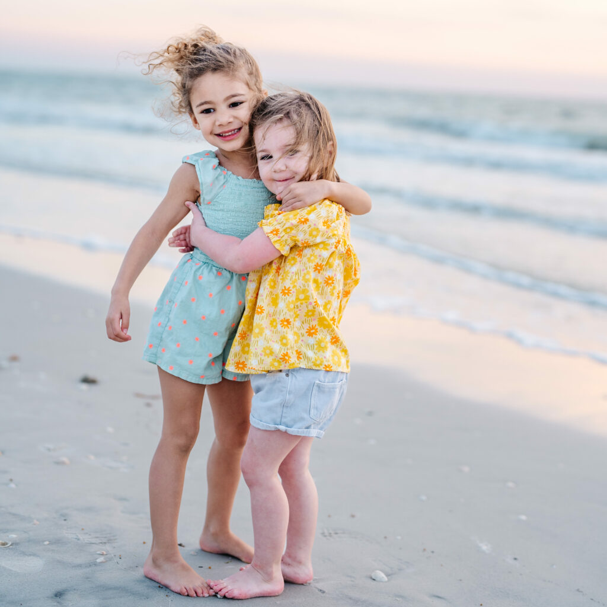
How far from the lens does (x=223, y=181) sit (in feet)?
7.71

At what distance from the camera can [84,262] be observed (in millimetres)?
6621

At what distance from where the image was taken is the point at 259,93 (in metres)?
2.38

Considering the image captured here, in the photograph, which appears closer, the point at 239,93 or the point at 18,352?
the point at 239,93

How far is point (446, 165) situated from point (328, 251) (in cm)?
1414

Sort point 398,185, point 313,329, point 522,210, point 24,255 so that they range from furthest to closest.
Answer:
point 398,185
point 522,210
point 24,255
point 313,329

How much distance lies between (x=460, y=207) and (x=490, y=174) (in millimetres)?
4310

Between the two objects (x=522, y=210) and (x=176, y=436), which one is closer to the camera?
(x=176, y=436)

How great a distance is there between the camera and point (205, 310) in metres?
2.31

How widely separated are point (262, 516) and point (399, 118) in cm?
2346

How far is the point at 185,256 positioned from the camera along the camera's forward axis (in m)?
2.43

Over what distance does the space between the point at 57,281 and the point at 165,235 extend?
12.8 feet

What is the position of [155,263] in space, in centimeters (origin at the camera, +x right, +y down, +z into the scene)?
(-146, -39, 673)

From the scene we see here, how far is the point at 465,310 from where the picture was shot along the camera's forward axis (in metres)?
5.86

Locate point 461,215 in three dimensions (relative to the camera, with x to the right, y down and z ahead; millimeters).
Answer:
(2350, -1310, 10180)

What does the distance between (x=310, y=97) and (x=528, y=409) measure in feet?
8.76

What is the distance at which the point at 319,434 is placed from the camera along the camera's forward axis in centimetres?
223

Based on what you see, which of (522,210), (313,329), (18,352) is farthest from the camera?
(522,210)

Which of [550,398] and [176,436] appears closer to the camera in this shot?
[176,436]

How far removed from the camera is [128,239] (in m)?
7.59

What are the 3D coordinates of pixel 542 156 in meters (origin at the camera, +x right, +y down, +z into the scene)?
(5.90, -3.62, 16.89)

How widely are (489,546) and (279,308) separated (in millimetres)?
1447

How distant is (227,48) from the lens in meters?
2.32
